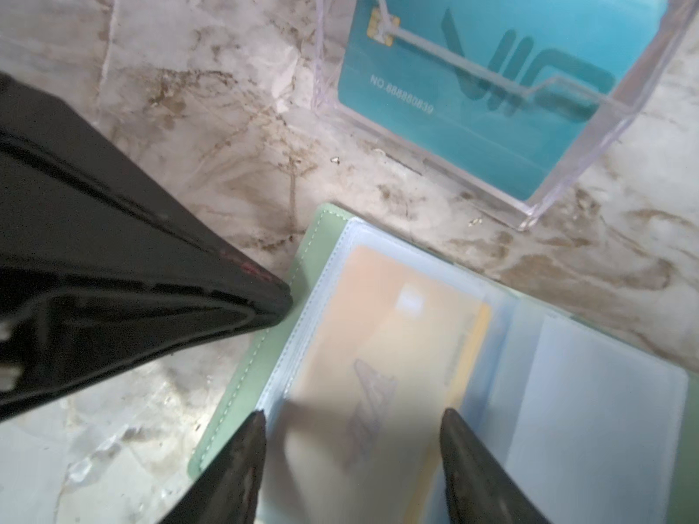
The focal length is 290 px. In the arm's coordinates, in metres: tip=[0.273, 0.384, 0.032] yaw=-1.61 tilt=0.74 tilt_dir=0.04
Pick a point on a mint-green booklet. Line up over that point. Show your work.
Mint-green booklet: pixel (402, 337)
Where the gripper would land: (351, 424)
Gap right in the image ≈ 0.018 m
Gap up in the image ≈ 0.026 m
Image right, in the arm's axes = (cos(yaw), sin(yaw)) = (cos(-1.61), sin(-1.61)) = (-0.039, -0.999)
Image up, in the arm's axes = (-sin(yaw), cos(yaw)) = (0.999, -0.039)
Move = gap right * image right + gap up * image up = 0.018 * (-0.039, -0.999) + 0.026 * (0.999, -0.039) = (0.025, -0.019) m
New position = tip + move = (0.273, 0.384) + (0.025, -0.019) = (0.298, 0.365) m
Length of the move = sqrt(0.025^2 + (-0.019)^2) = 0.031 m
Lined up already (within 0.02 m)? 0.031 >= 0.02, so no
